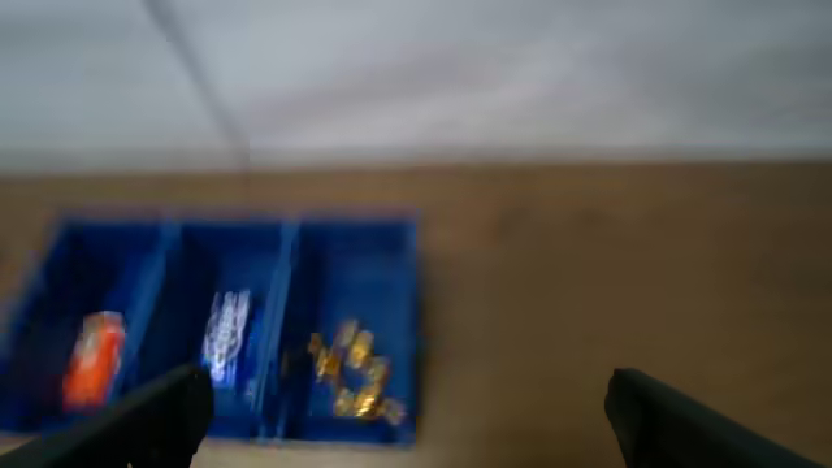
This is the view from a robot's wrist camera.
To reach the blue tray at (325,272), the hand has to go left.
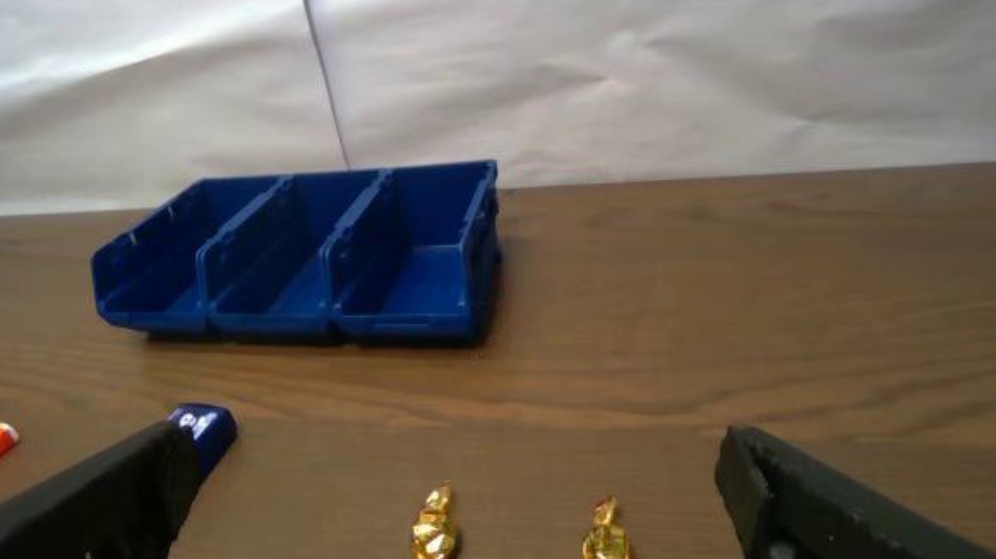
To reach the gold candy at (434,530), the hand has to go left.
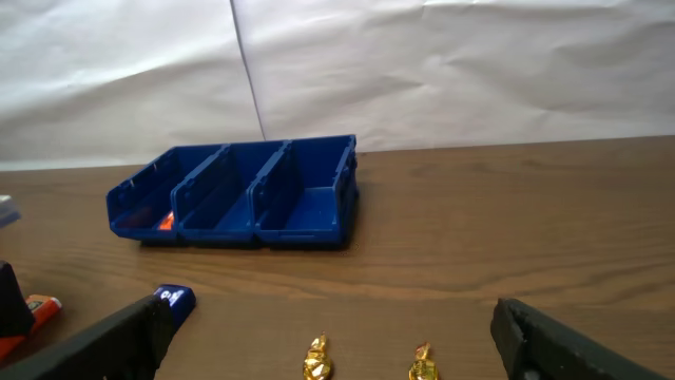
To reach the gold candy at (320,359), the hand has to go left.
